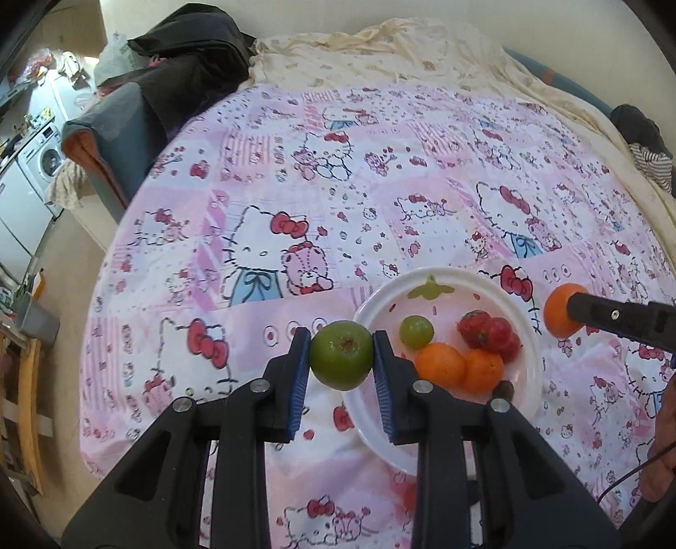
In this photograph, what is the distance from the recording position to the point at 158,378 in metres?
0.18

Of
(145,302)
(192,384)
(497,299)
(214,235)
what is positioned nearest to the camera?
(192,384)

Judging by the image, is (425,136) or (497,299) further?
(425,136)

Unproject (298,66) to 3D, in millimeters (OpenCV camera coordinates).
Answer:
(-158, -776, 751)

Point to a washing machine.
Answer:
(42, 156)

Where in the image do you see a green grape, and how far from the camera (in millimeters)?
(416, 332), 209 millimeters

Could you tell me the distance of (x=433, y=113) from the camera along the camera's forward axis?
1.520 ft

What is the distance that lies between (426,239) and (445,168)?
0.16 metres

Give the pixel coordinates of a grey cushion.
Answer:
[110, 127]

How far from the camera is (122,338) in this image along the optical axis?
0.19 m

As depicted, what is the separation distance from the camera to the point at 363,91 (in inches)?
22.58

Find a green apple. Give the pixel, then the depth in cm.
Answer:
(341, 359), 10.5 cm

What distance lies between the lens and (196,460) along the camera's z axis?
51 millimetres

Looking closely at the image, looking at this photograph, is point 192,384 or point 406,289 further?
point 406,289

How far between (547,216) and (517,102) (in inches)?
25.75

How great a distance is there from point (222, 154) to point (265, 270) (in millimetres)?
218

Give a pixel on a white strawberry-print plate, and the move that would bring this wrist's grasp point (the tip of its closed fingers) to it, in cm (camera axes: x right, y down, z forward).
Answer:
(465,283), offset (12.9, -2.2, 11.5)

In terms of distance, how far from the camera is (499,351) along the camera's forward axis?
0.626 ft

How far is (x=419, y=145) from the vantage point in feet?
1.27

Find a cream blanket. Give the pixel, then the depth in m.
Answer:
(380,51), 0.858 m

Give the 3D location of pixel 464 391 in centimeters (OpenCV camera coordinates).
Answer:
(11.2, 10.8, 19.7)

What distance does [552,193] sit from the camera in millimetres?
331

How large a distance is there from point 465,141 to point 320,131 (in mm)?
266
